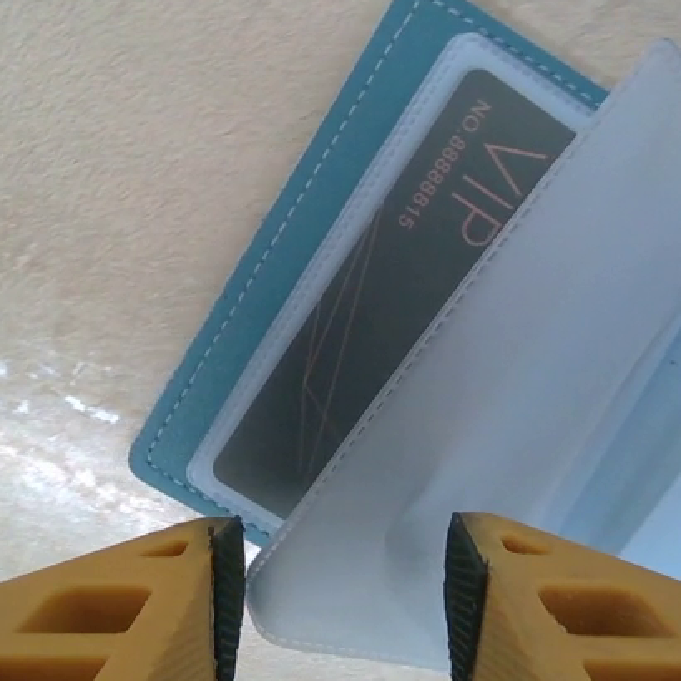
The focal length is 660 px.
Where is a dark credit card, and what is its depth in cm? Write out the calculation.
Position in the image: (490, 143)
Edges: (246, 494), (524, 99)
Size in pixels = √((524 - 246)² + (494 - 99)²) = 483 px
Actual size ≈ 8.8 cm
Depth = focal length × actual size / size in pixels = 660 × 8.8 / 483 = 12.0 cm
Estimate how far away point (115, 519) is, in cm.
12.9
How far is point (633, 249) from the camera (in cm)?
10.2
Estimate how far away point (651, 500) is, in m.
0.113
